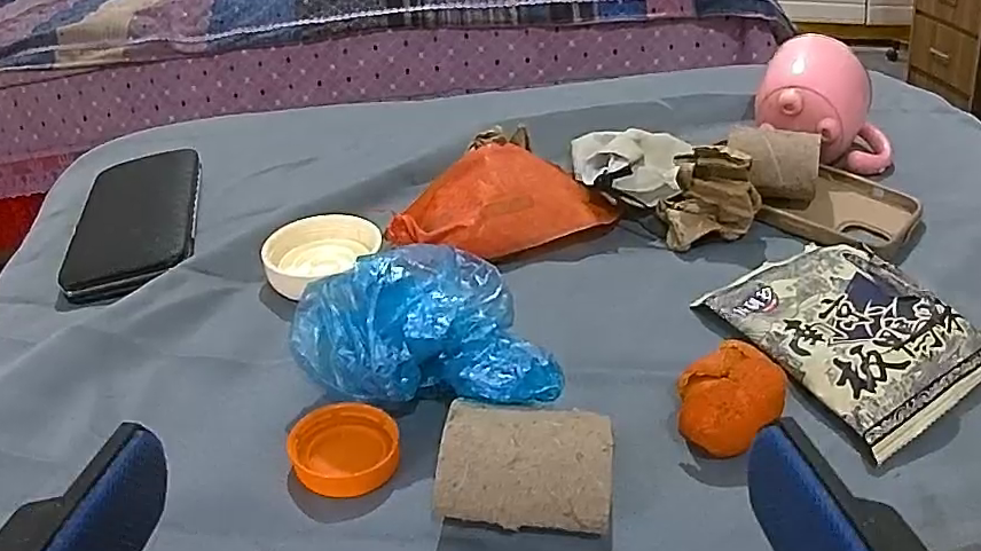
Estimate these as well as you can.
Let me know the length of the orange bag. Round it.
10 cm.
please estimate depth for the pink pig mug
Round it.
39 cm.
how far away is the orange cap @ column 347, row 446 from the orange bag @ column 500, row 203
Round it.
15 cm.
